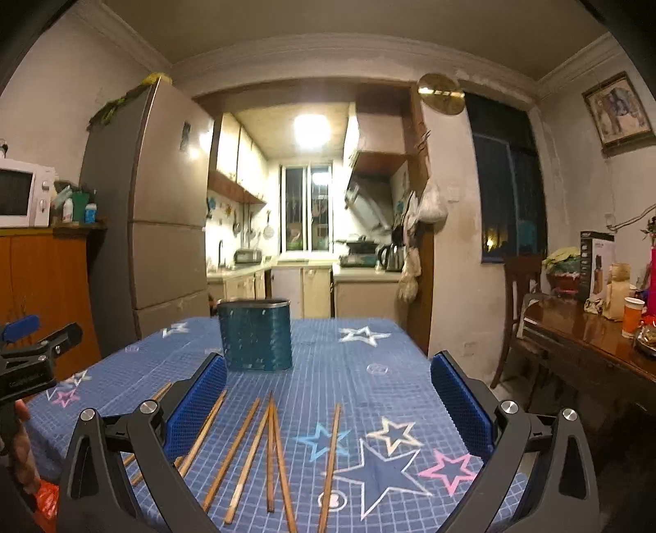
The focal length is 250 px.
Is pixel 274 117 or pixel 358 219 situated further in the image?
pixel 358 219

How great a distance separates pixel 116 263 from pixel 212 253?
1831 mm

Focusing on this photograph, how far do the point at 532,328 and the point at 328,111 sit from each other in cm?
239.5

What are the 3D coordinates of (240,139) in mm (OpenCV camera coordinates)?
(-888, -1447, 2213)

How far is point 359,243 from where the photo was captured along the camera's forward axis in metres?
2.27

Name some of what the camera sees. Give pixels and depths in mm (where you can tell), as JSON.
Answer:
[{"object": "chopsticks", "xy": [271, 451], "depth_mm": 245}, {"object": "holder", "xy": [255, 335], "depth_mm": 461}, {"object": "dark wooden side table", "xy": [595, 340]}]

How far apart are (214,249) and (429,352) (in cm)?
234.8

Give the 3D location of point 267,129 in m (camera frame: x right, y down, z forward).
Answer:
(-0.661, -1.669, 2.401)

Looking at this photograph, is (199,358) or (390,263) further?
(390,263)

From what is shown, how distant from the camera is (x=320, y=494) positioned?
18.4 centimetres

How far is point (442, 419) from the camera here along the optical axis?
0.29 m

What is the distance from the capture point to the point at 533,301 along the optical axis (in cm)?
122.7

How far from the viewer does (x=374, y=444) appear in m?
0.26

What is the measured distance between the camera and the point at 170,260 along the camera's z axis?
3.256 feet

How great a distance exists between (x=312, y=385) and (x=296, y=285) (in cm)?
275.1

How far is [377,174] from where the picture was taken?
214.0cm

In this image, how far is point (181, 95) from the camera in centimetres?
84.6

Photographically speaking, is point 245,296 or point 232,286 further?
point 245,296
